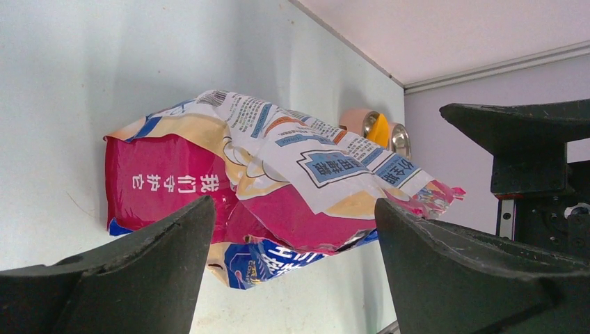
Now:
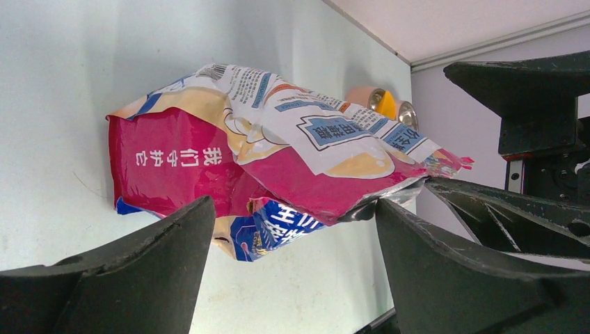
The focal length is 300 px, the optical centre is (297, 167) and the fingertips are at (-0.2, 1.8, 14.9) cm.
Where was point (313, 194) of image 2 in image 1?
[312, 234]
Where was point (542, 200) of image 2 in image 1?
[535, 248]
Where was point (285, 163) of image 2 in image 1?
[285, 202]
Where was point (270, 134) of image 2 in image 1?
[271, 170]
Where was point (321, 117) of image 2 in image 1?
[320, 152]
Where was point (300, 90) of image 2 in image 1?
[300, 124]
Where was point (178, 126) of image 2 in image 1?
[176, 152]
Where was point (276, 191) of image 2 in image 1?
[276, 230]
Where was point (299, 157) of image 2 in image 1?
[299, 195]
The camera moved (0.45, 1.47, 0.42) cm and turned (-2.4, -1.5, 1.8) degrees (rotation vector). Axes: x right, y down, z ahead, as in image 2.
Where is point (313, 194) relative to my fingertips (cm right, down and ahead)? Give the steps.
Match in image 1: (312, 234)
Lens distortion: small
Corrected for the turn = (312, 234) rotated by (2.4, 1.5, -1.8) degrees = (322, 220)
Disparity in y = 220 − 194 = 26 px
Pixels from centre = 220 − 167 = 53 px
Depth = (focal length × move down − pixels from centre × move ahead) / disparity = (300 × 1.47 − 53 × 0.42) / 26 = (441 − 22.26) / 26 = 418.74 / 26 = 16.1 cm
Right of the camera = (x − centre x) × depth / focal length = (313 − 297) × 16.1 / 300 = 0.9 cm
Down from the camera = (y − centre y) × depth / focal length = (194 − 167) × 16.1 / 300 = 1.4 cm
Offset = (right, down, depth) − fingertips = (0.9, 1.4, 16.1) − (-0.2, 1.8, 14.9) = (1.1, -0.4, 1.2) cm
If I closed now, would that point be between the fingertips? maybe
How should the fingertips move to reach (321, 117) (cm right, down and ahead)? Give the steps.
Match in image 1: (320, 152)
Lens distortion: small
Corrected for the turn = (320, 152) rotated by (2.4, 1.5, -1.8) degrees = (327, 138)
Disparity in y = 138 − 117 = 21 px
Pixels from centre = 138 − 167 = -29 px
Depth = (focal length × move down − pixels from centre × move ahead) / disparity = (300 × 1.47 − (-29) × 0.42) / 21 = (441 − (-12.18)) / 21 = 453.18 / 21 = 21.6 cm
Right of the camera = (x − centre x) × depth / focal length = (321 − 297) × 21.6 / 300 = 1.7 cm
Down from the camera = (y − centre y) × depth / focal length = (117 − 167) × 21.6 / 300 = -3.6 cm
Offset = (right, down, depth) − fingertips = (1.7, -3.6, 21.6) − (-0.2, 1.8, 14.9) = (1.9, -5.4, 6.7) cm
If I closed now, would that point be between the fingertips? no
